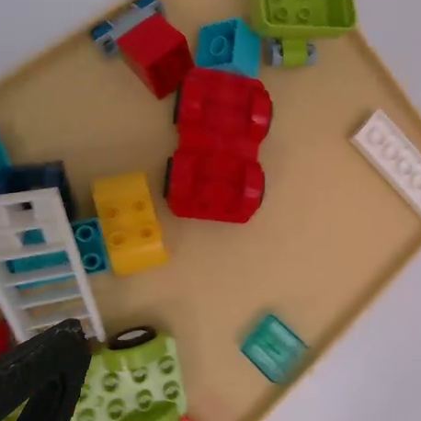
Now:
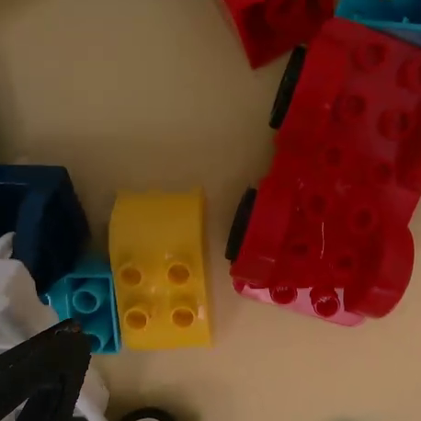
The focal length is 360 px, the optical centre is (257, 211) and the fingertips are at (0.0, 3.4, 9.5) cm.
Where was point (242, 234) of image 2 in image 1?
[169, 181]
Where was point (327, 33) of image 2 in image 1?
[192, 74]
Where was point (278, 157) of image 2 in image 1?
[180, 136]
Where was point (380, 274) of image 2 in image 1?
[247, 181]
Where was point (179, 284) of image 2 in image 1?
[141, 211]
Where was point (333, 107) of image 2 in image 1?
[202, 107]
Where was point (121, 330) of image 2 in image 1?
[108, 251]
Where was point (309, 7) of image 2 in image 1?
[181, 64]
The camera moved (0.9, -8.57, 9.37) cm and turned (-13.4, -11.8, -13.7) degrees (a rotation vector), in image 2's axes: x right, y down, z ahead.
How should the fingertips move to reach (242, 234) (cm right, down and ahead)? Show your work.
In image 1: (169, 181)
Lens distortion: small
Without the rotation = (169, 181) rotated by (13.4, 11.8, 13.7) degrees = (262, 83)
Shift in y = 83 - 234 = -151 px
Pixels from centre = 83 - 211 = -128 px
Depth = (focal length · move down - pixels from centre · move ahead) / shift = (360 · (-8.57) - (-128) · 9.37) / (-151) = (-3085.2 - (-1199.36)) / (-151) = -1885.84 / (-151) = 12.5 cm
Right of the camera = (x - centre x) · depth / focal length = (242 - 257) · 12.5 / 360 = -0.5 cm
Down from the camera = (y - centre y) · depth / focal length = (234 - 211) · 12.5 / 360 = 0.8 cm
Offset = (right, down, depth) - fingertips = (-0.5, 0.8, 12.5) - (0.0, 3.4, 9.5) = (-0.5, -2.6, 3.0) cm
Between the fingers? no
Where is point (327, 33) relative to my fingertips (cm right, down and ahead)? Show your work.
In image 1: (192, 74)
Lens distortion: small
Without the rotation = (192, 74) rotated by (13.4, 11.8, 13.7) degrees = (312, -36)
Shift in y = -36 - 33 = -69 px
Pixels from centre = -36 - 211 = -247 px
Depth = (focal length · move down - pixels from centre · move ahead) / shift = (360 · (-8.57) - (-247) · 9.37) / (-69) = (-3085.2 - (-2314.39)) / (-69) = -770.81 / (-69) = 11.2 cm
Right of the camera = (x - centre x) · depth / focal length = (327 - 257) · 11.2 / 360 = 2.2 cm
Down from the camera = (y - centre y) · depth / focal length = (33 - 211) · 11.2 / 360 = -5.5 cm
Offset = (right, down, depth) - fingertips = (2.2, -5.5, 11.2) - (0.0, 3.4, 9.5) = (2.2, -8.9, 1.7) cm
Between the fingers? no
